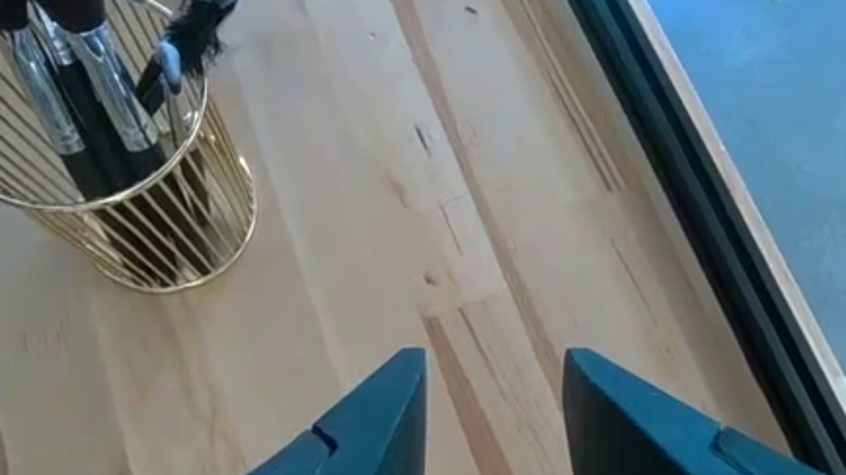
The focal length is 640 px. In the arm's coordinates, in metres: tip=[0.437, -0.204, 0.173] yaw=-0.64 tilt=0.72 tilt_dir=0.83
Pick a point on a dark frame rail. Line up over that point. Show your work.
Dark frame rail: pixel (687, 205)
Going straight down, the gripper lands at: (428, 452)
Offset right in the image ≈ 0.125 m
Offset up in the image ≈ 0.118 m
Image right, in the arm's axes = (cos(yaw), sin(yaw)) = (cos(-0.64), sin(-0.64)) = (0.802, -0.597)
Image up, in the arm's axes = (-sin(yaw), cos(yaw)) = (0.597, 0.802)
Move = offset right × image right + offset up × image up = 0.125 × (0.802, -0.597) + 0.118 × (0.597, 0.802) = (0.171, 0.020) m
New position = tip + move = (0.437, -0.204) + (0.171, 0.020) = (0.608, -0.184) m
Distance to move = √(0.171² + 0.020²) = 0.172 m
Already lined up (within 0.02 m)? 0.172 ≥ 0.02, so no
